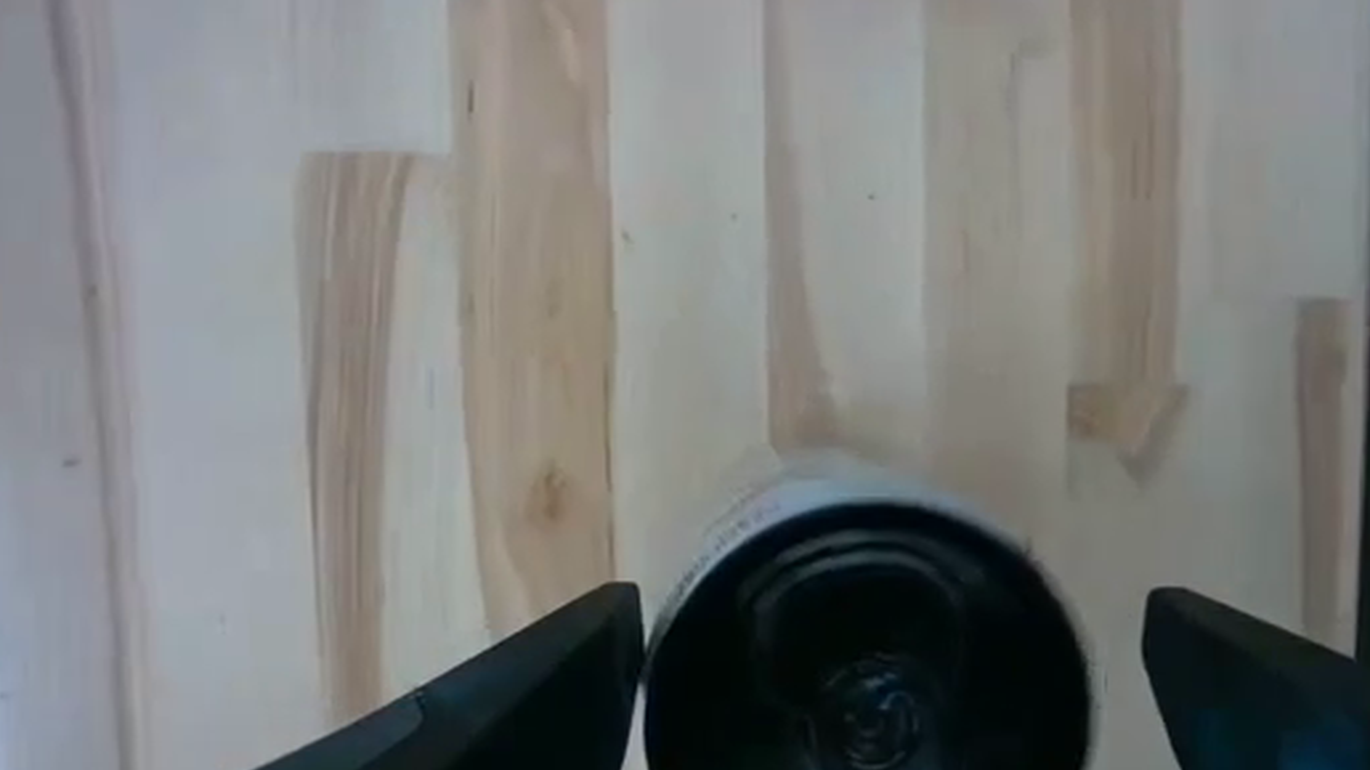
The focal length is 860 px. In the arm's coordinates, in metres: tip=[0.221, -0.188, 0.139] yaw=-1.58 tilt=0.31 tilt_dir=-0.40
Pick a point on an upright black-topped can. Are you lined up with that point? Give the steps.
Upright black-topped can: pixel (864, 723)
Where the gripper would land: (896, 623)
Offset right in the picture: about -0.004 m
Offset up in the picture: about -0.012 m
Picture right, in the arm's axes = (cos(yaw), sin(yaw)) = (cos(-1.58), sin(-1.58)) = (-0.009, -1.000)
Picture up, in the arm's axes = (-sin(yaw), cos(yaw)) = (1.000, -0.009)
Move = offset right * picture right + offset up * picture up = -0.004 * (-0.009, -1.000) + (-0.012) * (1.000, -0.009) = (-0.012, 0.004) m
Goal = tip + move = (0.221, -0.188) + (-0.012, 0.004) = (0.209, -0.184) m
Distance to move = sqrt((-0.012)^2 + 0.004^2) = 0.013 m
Lined up (within 0.02 m)? 0.013 < 0.02, so yes
